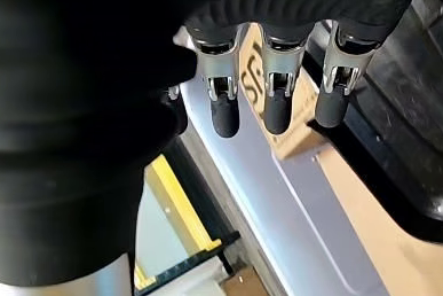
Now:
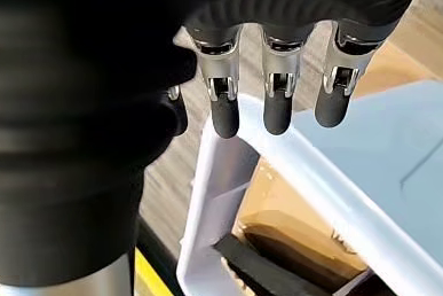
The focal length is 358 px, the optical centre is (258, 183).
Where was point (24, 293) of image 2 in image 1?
on the gripper
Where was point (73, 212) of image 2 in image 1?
on the gripper
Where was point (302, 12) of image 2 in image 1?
on the gripper
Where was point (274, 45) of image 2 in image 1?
on the gripper
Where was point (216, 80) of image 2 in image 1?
on the gripper
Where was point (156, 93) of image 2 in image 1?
on the gripper
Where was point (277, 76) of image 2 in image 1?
on the gripper
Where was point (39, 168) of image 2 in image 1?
on the gripper
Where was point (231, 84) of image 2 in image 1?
on the gripper
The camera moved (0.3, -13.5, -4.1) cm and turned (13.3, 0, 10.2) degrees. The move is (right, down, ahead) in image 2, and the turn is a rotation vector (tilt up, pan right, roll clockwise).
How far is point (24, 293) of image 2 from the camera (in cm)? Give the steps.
Match in image 1: it moves with the camera, so can't triangulate
Depth by eye ~ 6.0 cm
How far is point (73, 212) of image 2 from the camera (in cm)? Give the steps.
Match in image 1: it moves with the camera, so can't triangulate
Depth by eye ~ 5.6 cm
